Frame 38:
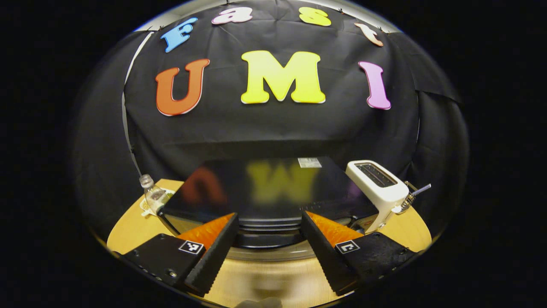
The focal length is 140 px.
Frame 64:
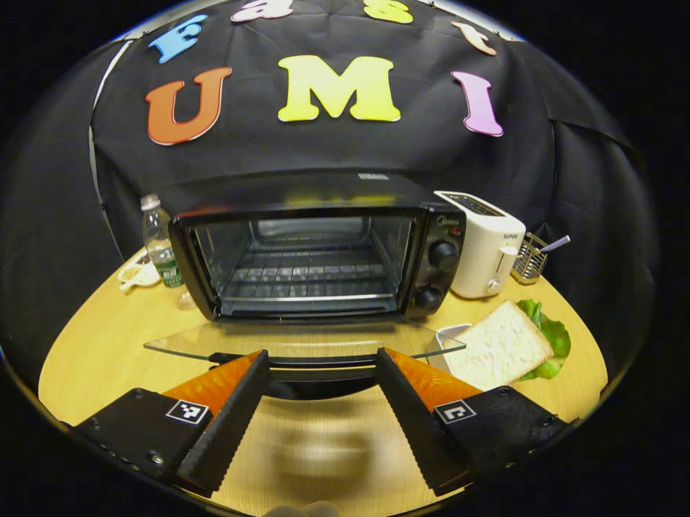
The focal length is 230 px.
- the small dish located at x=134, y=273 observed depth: 34.9cm
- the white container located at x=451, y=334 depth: 24.9cm
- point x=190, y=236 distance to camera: 20.8cm
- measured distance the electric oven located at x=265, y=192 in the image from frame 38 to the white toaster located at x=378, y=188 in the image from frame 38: 23.3cm
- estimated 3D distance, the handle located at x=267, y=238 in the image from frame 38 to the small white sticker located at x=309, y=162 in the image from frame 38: 18.5cm
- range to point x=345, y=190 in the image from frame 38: 17.7cm
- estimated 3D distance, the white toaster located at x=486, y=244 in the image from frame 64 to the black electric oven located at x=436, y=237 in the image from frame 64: 12.9cm
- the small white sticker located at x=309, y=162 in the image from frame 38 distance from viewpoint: 26.8cm
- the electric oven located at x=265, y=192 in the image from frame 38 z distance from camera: 18.5cm
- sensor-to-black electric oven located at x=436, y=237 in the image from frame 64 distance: 22.5cm
